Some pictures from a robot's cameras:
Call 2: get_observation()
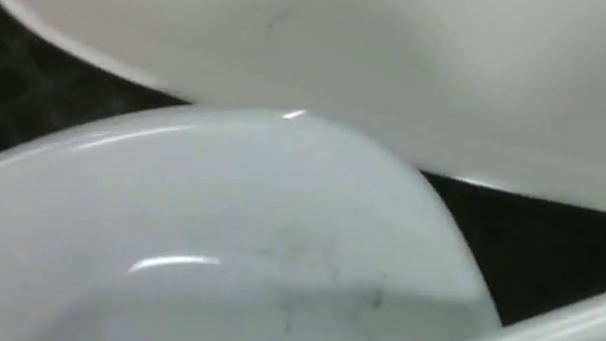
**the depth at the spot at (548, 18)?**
8.2 inches

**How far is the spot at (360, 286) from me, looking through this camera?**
7.6 inches

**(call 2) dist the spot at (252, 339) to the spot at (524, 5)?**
3.5 inches

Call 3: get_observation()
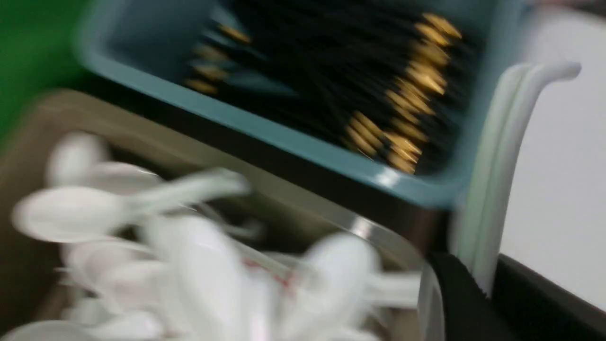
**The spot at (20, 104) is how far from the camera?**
11.7 inches

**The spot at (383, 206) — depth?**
13.0 inches

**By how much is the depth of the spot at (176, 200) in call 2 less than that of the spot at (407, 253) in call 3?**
1.2 inches

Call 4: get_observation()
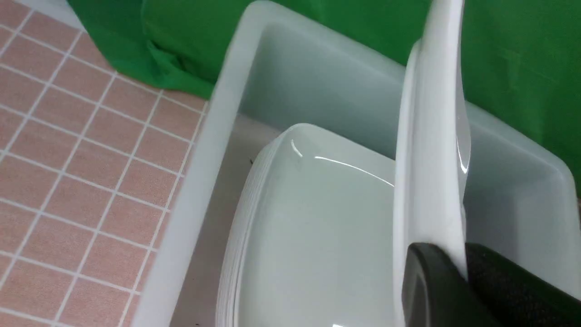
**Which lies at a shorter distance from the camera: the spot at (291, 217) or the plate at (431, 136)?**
the plate at (431, 136)

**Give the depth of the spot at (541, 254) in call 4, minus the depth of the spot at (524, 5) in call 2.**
8.2 inches

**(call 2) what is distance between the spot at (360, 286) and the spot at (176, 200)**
1.5 inches

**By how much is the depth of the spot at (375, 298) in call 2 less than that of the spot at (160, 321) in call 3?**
1.2 inches

